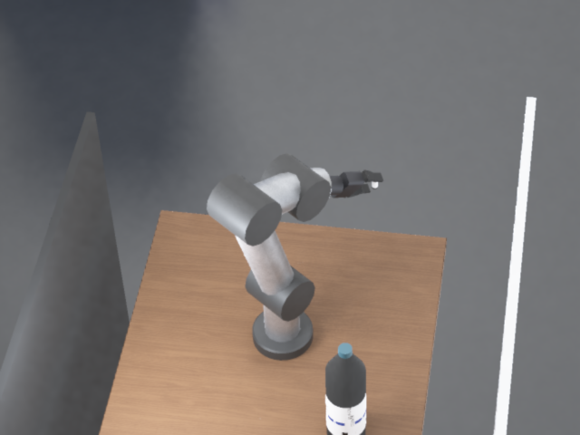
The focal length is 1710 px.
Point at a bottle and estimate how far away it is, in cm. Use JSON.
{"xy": [345, 393], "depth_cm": 367.2}
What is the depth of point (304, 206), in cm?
377.9
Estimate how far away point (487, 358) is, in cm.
512.0
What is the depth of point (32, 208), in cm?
558.2
